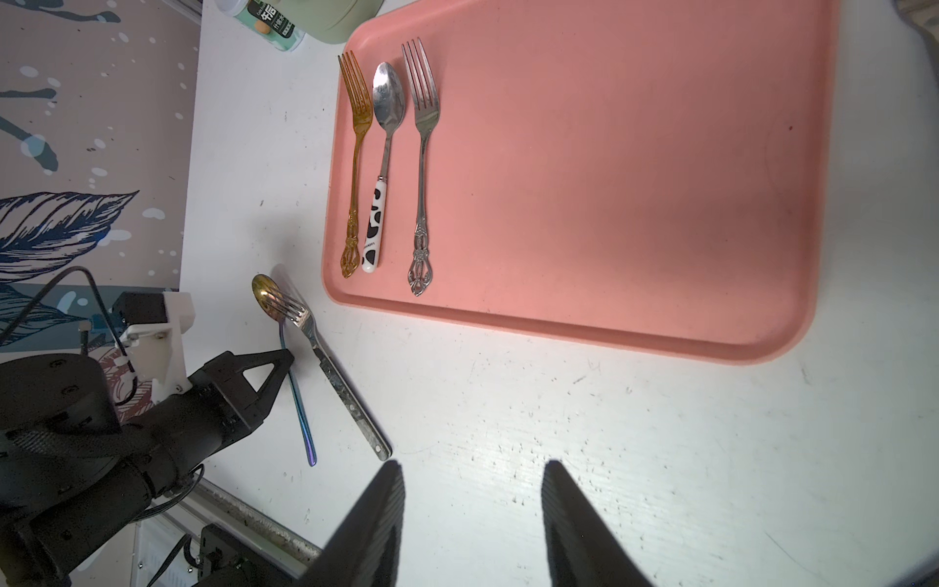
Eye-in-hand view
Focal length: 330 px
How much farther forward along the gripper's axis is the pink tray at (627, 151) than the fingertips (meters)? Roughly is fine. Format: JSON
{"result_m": 0.18}
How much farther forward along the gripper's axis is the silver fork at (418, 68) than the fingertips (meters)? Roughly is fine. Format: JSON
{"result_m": 0.29}
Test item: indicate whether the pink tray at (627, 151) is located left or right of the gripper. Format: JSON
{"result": "right"}
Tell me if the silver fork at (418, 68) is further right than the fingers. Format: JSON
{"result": false}
